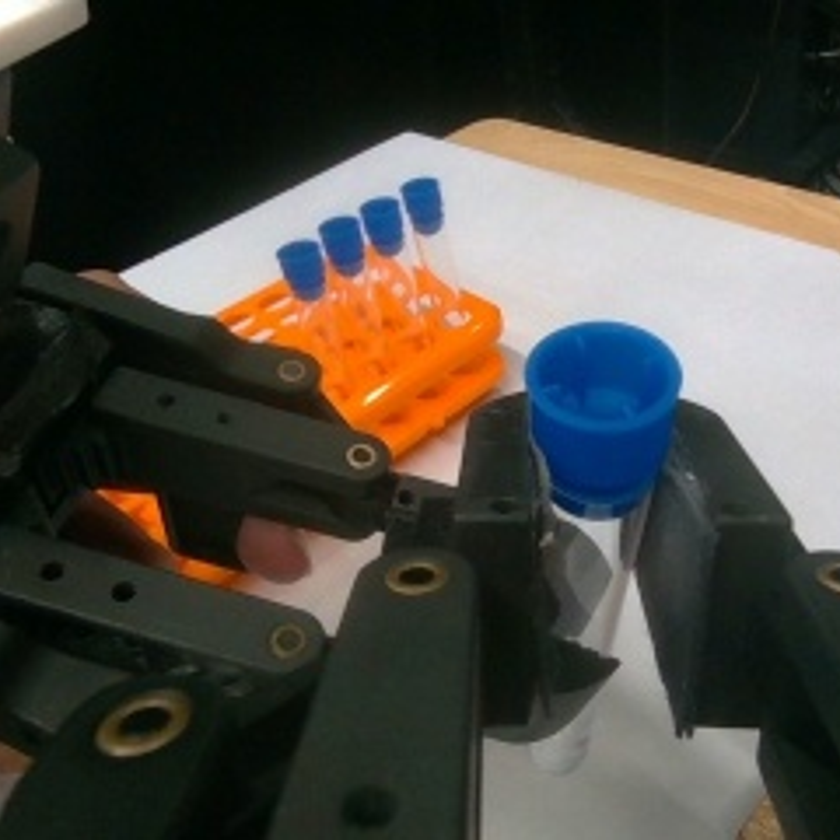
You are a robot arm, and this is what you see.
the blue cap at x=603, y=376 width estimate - 0.012 metres
